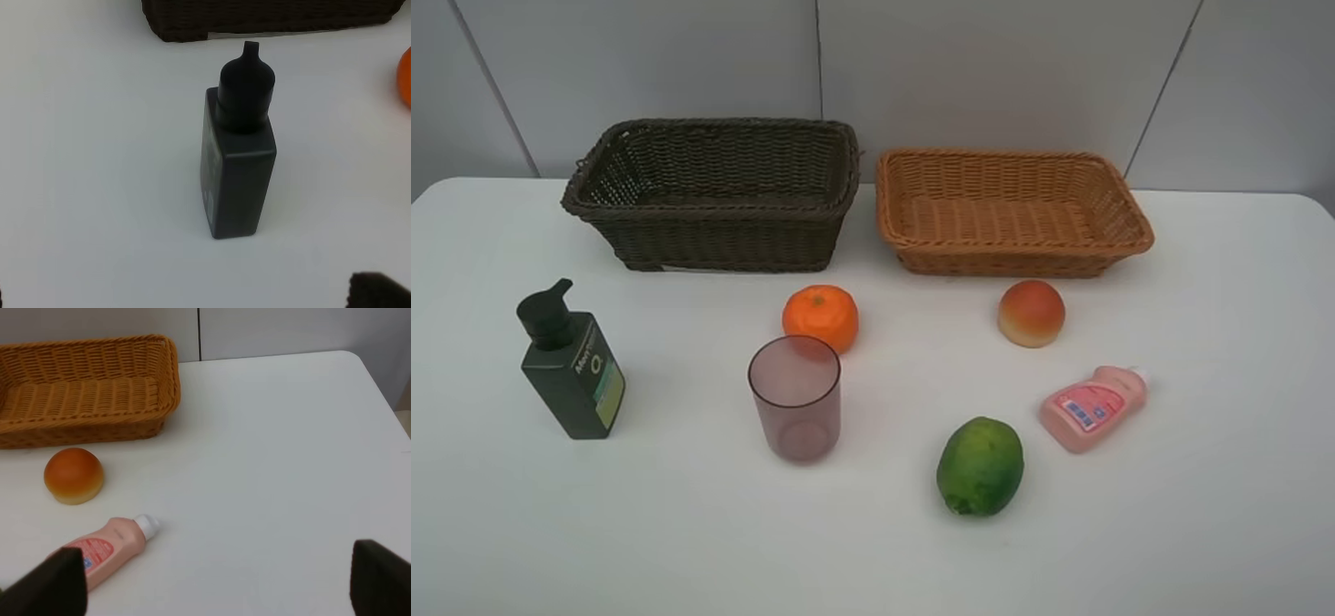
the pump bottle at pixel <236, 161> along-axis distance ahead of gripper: 172mm.
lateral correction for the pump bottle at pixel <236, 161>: Right by 51mm.
